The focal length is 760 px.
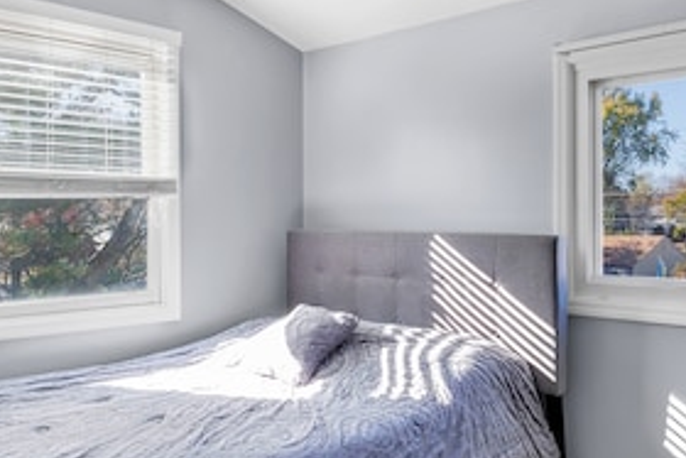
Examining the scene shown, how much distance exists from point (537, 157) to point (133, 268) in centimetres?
187

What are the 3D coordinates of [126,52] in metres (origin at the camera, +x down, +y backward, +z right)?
(-0.77, -3.48, -0.95)

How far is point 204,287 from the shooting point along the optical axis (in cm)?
371

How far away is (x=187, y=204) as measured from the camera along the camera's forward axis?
12.0 feet

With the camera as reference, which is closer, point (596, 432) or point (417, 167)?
point (596, 432)

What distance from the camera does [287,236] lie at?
13.3 feet

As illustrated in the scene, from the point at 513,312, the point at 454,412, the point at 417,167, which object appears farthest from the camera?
the point at 417,167

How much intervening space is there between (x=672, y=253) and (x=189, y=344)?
2164 millimetres

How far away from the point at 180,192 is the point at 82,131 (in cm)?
50

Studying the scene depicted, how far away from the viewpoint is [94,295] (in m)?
3.41

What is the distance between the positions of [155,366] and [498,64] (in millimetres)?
1943

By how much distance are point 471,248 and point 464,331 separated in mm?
354

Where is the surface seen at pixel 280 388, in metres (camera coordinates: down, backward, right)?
(0.59, -2.80, -0.22)

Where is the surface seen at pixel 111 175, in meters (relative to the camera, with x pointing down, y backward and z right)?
(-0.23, -3.43, -1.01)

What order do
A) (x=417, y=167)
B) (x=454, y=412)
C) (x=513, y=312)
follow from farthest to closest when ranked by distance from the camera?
(x=417, y=167)
(x=513, y=312)
(x=454, y=412)

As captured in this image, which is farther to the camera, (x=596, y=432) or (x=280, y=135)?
(x=280, y=135)

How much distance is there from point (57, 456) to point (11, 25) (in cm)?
186

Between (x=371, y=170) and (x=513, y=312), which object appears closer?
(x=513, y=312)

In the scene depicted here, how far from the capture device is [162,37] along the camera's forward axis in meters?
3.57

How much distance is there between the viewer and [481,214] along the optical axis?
3379 millimetres

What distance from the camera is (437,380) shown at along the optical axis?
2707mm

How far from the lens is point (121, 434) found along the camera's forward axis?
7.30 ft

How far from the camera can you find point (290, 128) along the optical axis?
4.14 m
